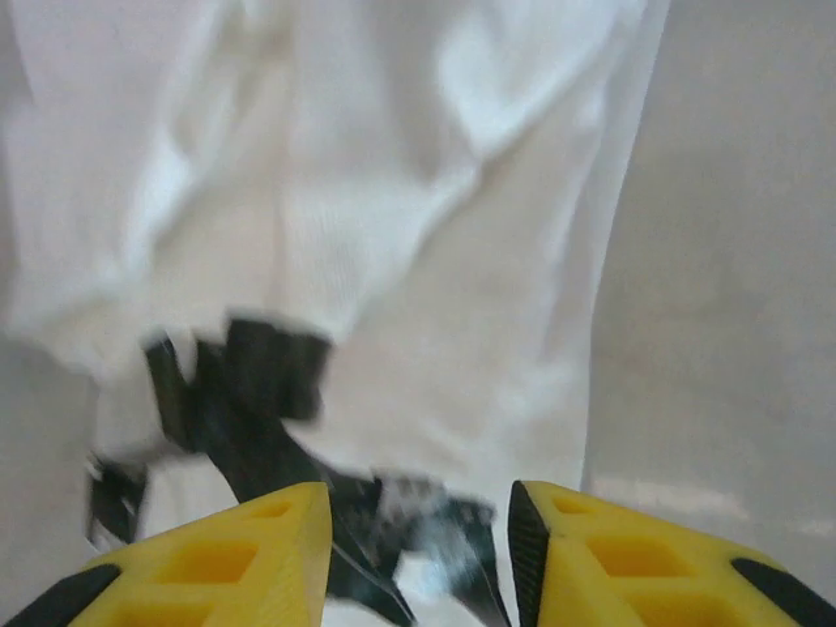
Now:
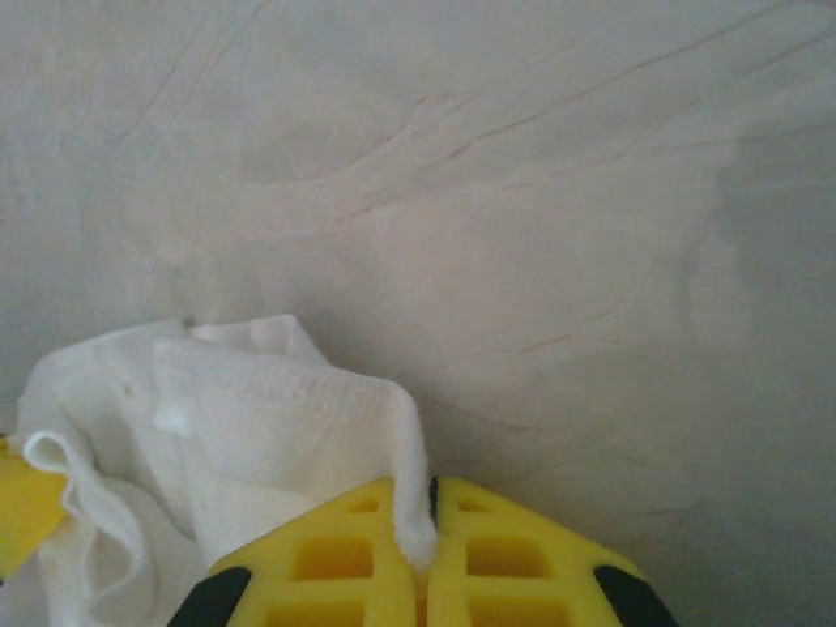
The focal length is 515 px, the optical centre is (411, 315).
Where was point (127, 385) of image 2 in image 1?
out of view
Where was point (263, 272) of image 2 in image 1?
out of view
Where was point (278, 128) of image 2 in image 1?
out of view
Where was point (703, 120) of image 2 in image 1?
out of view
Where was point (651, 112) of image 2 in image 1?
out of view
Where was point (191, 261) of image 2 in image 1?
out of view
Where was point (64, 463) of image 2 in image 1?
out of view
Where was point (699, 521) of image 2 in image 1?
out of view
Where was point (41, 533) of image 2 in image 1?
out of view
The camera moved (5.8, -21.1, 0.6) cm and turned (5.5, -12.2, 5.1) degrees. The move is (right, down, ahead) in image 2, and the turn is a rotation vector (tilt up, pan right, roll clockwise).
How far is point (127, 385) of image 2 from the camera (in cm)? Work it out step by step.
Same point in image 1: out of view, so can't triangulate
Depth ≈ 14.8 cm
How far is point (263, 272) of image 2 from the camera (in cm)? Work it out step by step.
Same point in image 1: out of view, so can't triangulate
Depth ≈ 12.1 cm
